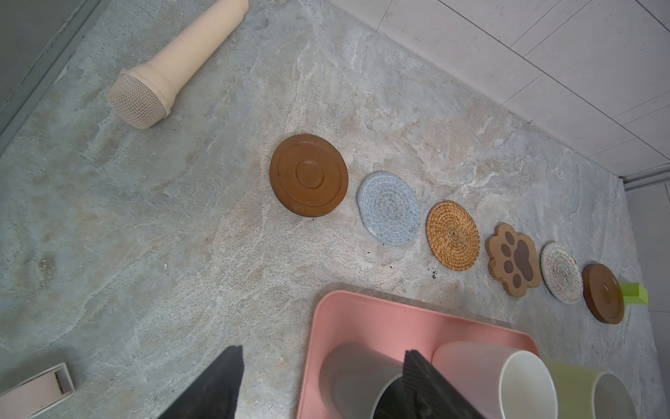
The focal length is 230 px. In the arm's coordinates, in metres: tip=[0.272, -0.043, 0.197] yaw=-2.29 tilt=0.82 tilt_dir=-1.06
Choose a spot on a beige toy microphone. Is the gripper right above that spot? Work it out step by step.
Beige toy microphone: pixel (147, 86)
Where the gripper would land: (269, 316)
Offset right in the picture ≈ -0.141 m
Offset up in the picture ≈ 0.211 m
Picture right, in the arm's axes = (cos(yaw), sin(yaw)) = (cos(-2.29), sin(-2.29)) = (-0.659, -0.752)
Picture up, in the arm's axes = (-sin(yaw), cos(yaw)) = (0.752, -0.659)
Move = offset right × picture right + offset up × picture up = -0.141 × (-0.659, -0.752) + 0.211 × (0.752, -0.659) = (0.252, -0.033) m
Target = tip + move = (0.272, -0.043) + (0.252, -0.033) = (0.524, -0.076) m
Length of the move = √(0.252² + (-0.033)²) = 0.254 m
Lined up (within 0.02 m)? 0.254 ≥ 0.02, so no
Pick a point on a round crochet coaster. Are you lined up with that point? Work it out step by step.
Round crochet coaster: pixel (385, 198)
Where the gripper would land: (269, 316)
Offset right in the picture ≈ 0.157 m
Offset up in the picture ≈ 0.149 m
Picture right, in the arm's axes = (cos(yaw), sin(yaw)) = (cos(-2.29), sin(-2.29)) = (-0.659, -0.752)
Picture up, in the arm's axes = (-sin(yaw), cos(yaw)) = (0.752, -0.659)
Move = offset right × picture right + offset up × picture up = 0.157 × (-0.659, -0.752) + 0.149 × (0.752, -0.659) = (0.009, -0.216) m
Target = tip + move = (0.272, -0.043) + (0.009, -0.216) = (0.281, -0.259) m
Length of the move = √(0.009² + (-0.216)²) = 0.216 m
Lined up (within 0.02 m)? 0.216 ≥ 0.02, so no
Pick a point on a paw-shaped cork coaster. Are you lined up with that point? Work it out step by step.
Paw-shaped cork coaster: pixel (510, 248)
Where the gripper would land: (269, 316)
Offset right in the picture ≈ 0.403 m
Offset up in the picture ≈ 0.094 m
Picture right, in the arm's axes = (cos(yaw), sin(yaw)) = (cos(-2.29), sin(-2.29)) = (-0.659, -0.752)
Picture up, in the arm's axes = (-sin(yaw), cos(yaw)) = (0.752, -0.659)
Move = offset right × picture right + offset up × picture up = 0.403 × (-0.659, -0.752) + 0.094 × (0.752, -0.659) = (-0.195, -0.365) m
Target = tip + move = (0.272, -0.043) + (-0.195, -0.365) = (0.077, -0.408) m
Length of the move = √((-0.195)² + (-0.365)²) = 0.414 m
Lined up (within 0.02 m)? 0.414 ≥ 0.02, so no
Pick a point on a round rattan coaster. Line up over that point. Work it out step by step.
Round rattan coaster: pixel (452, 232)
Where the gripper would land: (269, 316)
Offset right in the picture ≈ 0.279 m
Offset up in the picture ≈ 0.111 m
Picture right, in the arm's axes = (cos(yaw), sin(yaw)) = (cos(-2.29), sin(-2.29)) = (-0.659, -0.752)
Picture up, in the arm's axes = (-sin(yaw), cos(yaw)) = (0.752, -0.659)
Move = offset right × picture right + offset up × picture up = 0.279 × (-0.659, -0.752) + 0.111 × (0.752, -0.659) = (-0.100, -0.283) m
Target = tip + move = (0.272, -0.043) + (-0.100, -0.283) = (0.172, -0.326) m
Length of the move = √((-0.100)² + (-0.283)²) = 0.300 m
Already lined up (within 0.02 m)? 0.300 ≥ 0.02, so no
